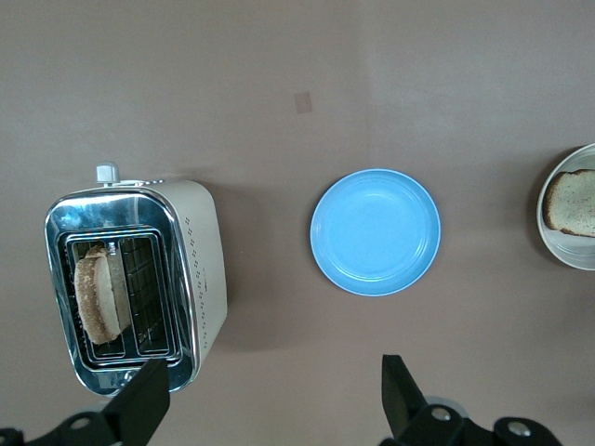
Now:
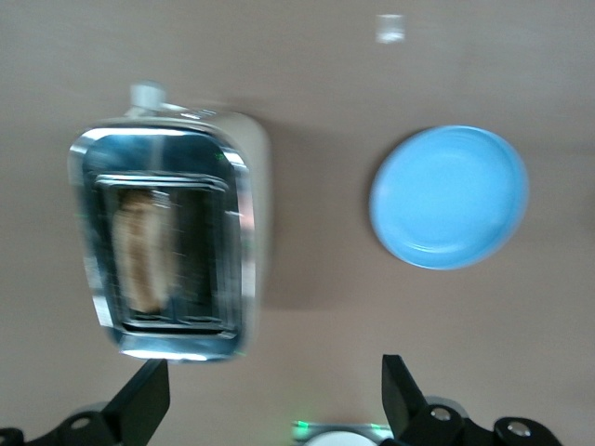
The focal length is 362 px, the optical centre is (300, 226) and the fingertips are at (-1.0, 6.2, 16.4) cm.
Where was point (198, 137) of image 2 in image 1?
[139, 197]
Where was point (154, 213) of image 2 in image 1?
[107, 259]
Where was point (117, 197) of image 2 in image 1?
[77, 250]
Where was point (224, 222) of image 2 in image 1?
[165, 263]
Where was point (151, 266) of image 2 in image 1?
[105, 303]
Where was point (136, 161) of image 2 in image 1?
[92, 220]
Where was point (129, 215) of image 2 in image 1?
[87, 261]
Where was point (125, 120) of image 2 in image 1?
[84, 191]
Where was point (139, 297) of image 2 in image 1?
[95, 330]
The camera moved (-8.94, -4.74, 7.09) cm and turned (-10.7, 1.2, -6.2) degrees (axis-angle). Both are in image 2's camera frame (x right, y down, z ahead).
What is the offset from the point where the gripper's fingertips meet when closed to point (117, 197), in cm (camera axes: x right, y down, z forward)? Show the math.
Same point in image 1: (77, 250)
Lens distortion: small
With the camera's turn undone = (77, 250) rotated by (10.7, -1.2, 6.2) degrees = (66, 157)
Disparity in x = 66 - 117 = -51 px
Pixels from centre = 66 - 300 = -234 px
Depth = (focal length * move right - pixels from centre * move ahead) / disparity = (362 * (-8.94) - (-234) * 7.09) / (-51) = (-3236.28 - (-1659.06)) / (-51) = -1577.22 / (-51) = 30.9 cm
Right of the camera ≈ -15.7 cm
Down from the camera ≈ -2.6 cm
Offset = (right, down, depth) - fingertips = (-15.7, -2.6, 30.9) - (-1.0, 6.2, 16.4) = (-14.7, -8.8, 14.5) cm
Between the fingers? no
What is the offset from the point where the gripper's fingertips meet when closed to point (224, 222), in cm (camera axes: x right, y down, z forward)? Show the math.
Same point in image 1: (165, 263)
Lens distortion: small
With the camera's turn undone = (165, 263) rotated by (10.7, -1.2, 6.2) degrees = (156, 180)
Disparity in x = 156 - 224 = -68 px
Pixels from centre = 156 - 300 = -144 px
Depth = (focal length * move right - pixels from centre * move ahead) / disparity = (362 * (-8.94) - (-144) * 7.09) / (-68) = (-3236.28 - (-1020.96)) / (-68) = -2215.32 / (-68) = 32.6 cm
Right of the camera = (x - centre x) * depth / focal length = (224 - 300) * 32.6 / 362 = -6.8 cm
Down from the camera = (y - centre y) * depth / focal length = (222 - 226) * 32.6 / 362 = -0.4 cm
Offset = (right, down, depth) - fingertips = (-6.8, -0.4, 32.6) - (-1.0, 6.2, 16.4) = (-5.8, -6.6, 16.2) cm
Between the fingers? no
